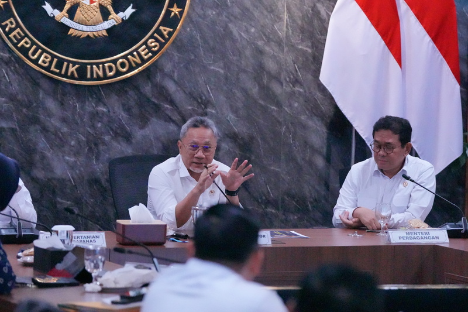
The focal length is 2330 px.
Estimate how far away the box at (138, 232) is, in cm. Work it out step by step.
Edges: (116, 232), (166, 232)
True size ~ 21.0 cm
Apparent size = 166 - 116 = 50 px
Depth = focal length * true size / apparent size = 2330 * 21.0 / 50 = 978.6 cm
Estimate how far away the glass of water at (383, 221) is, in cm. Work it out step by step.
Edges: (383, 203), (383, 235)
True size ~ 14.2 cm
Apparent size = 235 - 203 = 32 px
Depth = focal length * true size / apparent size = 2330 * 14.2 / 32 = 1033.9 cm
